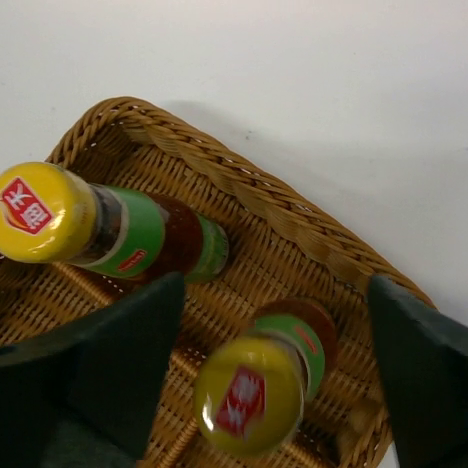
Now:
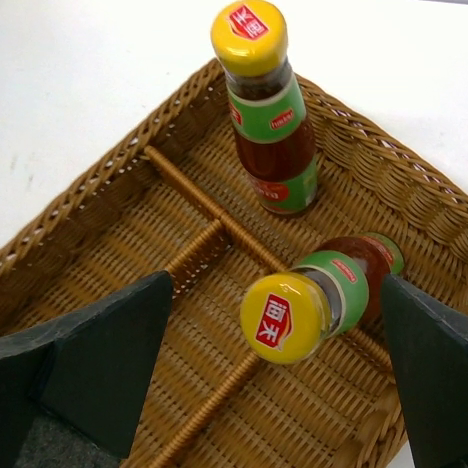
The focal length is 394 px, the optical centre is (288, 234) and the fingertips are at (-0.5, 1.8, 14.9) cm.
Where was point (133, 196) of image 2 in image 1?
[29, 272]
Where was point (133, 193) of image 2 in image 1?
[27, 269]
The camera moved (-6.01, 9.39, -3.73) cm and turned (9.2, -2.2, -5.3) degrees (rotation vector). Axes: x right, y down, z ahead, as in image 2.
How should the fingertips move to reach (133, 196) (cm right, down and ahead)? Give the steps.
Same point in image 1: (29, 272)
Lens distortion: small
Corrected for the turn = (29, 272) rotated by (-9.2, 2.2, 5.3) degrees = (39, 312)
Shift in y = 312 − 196 = 116 px
Pixels from centre = 312 − 234 = 78 px
Depth = (focal length × move down − pixels from centre × move ahead) ÷ shift = (394 × 9.39 − 78 × (-3.73)) ÷ 116 = (3699.66 − (-290.94)) ÷ 116 = 3990.6 ÷ 116 = 34.4 cm
Right of the camera = (x − centre x) × depth ÷ focal length = (133 − 288) × 34.4 ÷ 394 = -13.5 cm
Down from the camera = (y − centre y) × depth ÷ focal length = (196 − 234) × 34.4 ÷ 394 = -3.3 cm
Offset = (right, down, depth) − fingertips = (-13.5, -3.3, 34.4) − (-0.5, 1.8, 14.9) = (-13.0, -5.1, 19.5) cm
Between the fingers? no
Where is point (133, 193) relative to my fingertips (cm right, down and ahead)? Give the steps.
Same point in image 1: (27, 269)
Lens distortion: small
Corrected for the turn = (27, 269) rotated by (-9.2, 2.2, 5.3) degrees = (38, 309)
Shift in y = 309 − 193 = 116 px
Pixels from centre = 309 − 234 = 75 px
Depth = (focal length × move down − pixels from centre × move ahead) ÷ shift = (394 × 9.39 − 75 × (-3.73)) ÷ 116 = (3699.66 − (-279.75)) ÷ 116 = 3979.41 ÷ 116 = 34.3 cm
Right of the camera = (x − centre x) × depth ÷ focal length = (133 − 288) × 34.3 ÷ 394 = -13.5 cm
Down from the camera = (y − centre y) × depth ÷ focal length = (193 − 234) × 34.3 ÷ 394 = -3.6 cm
Offset = (right, down, depth) − fingertips = (-13.5, -3.6, 34.3) − (-0.5, 1.8, 14.9) = (-13.0, -5.4, 19.4) cm
Between the fingers? no
